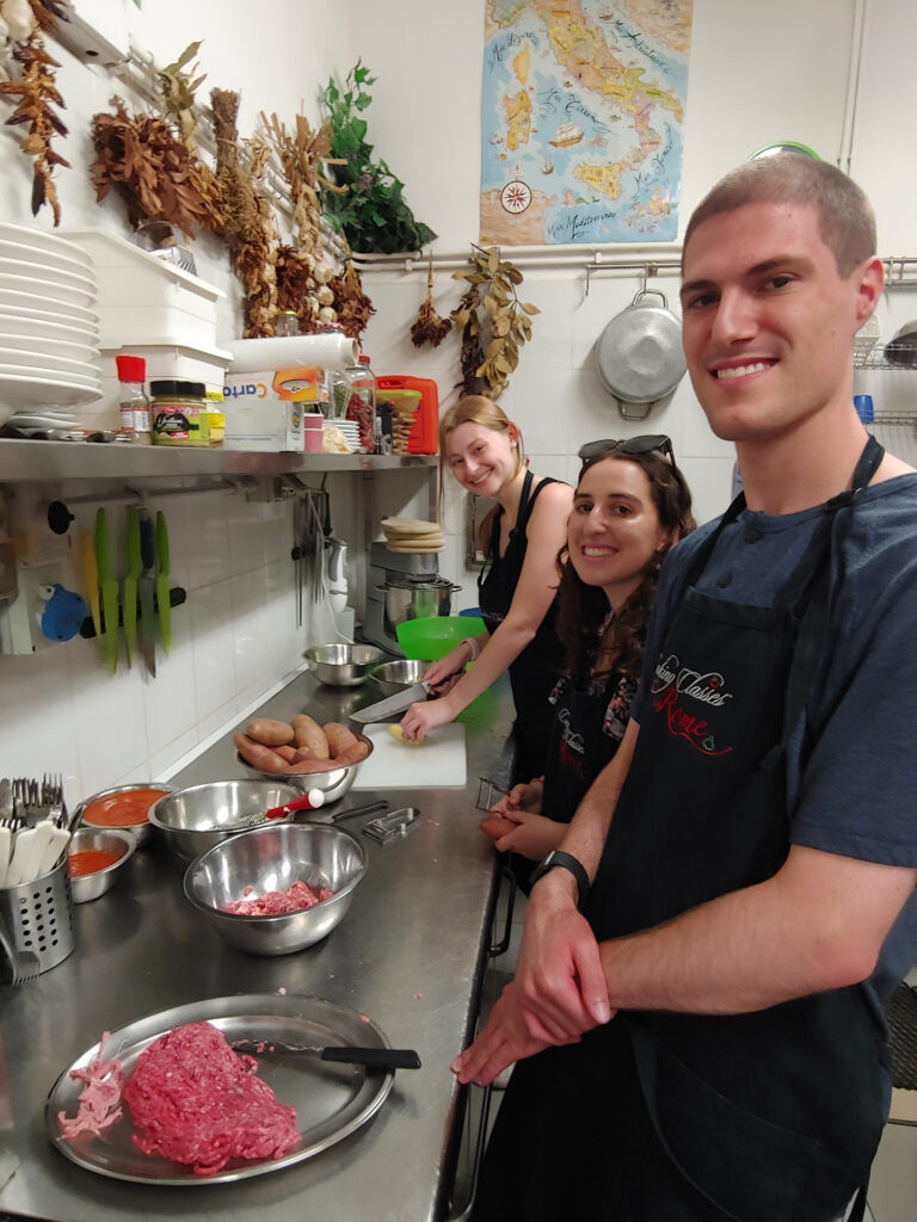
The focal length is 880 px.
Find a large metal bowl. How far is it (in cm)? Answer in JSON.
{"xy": [277, 872], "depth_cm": 140.2}
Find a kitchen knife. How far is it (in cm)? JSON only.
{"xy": [330, 1053], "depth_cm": 103.0}
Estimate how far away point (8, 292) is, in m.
0.917
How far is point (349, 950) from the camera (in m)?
1.260
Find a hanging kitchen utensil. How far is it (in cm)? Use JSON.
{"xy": [148, 593], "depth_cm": 162.9}
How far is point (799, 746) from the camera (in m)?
0.953
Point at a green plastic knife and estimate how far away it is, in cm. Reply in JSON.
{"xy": [106, 588], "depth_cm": 148.0}
